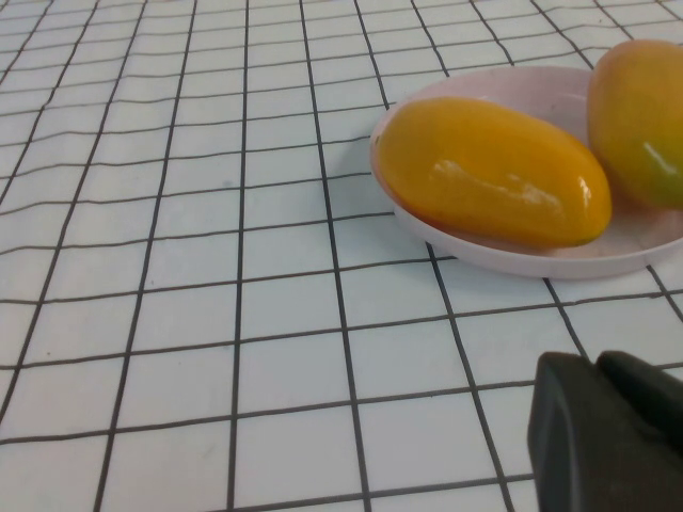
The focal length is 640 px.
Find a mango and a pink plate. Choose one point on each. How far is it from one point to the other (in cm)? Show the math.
Mango: at (480, 168), depth ≈ 29.0 cm
Pink plate: at (638, 239), depth ≈ 31.1 cm
Difference in the image plane ≈ 8.6 cm
Depth difference = 31.1 - 29.0 = 2.1 cm
Distance = sqrt(difference in the image plane^2 + depth difference^2) = sqrt(8.6^2 + 2.1^2) = 8.9 cm
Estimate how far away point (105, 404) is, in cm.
26.6
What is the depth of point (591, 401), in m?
0.09
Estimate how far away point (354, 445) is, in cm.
24.3
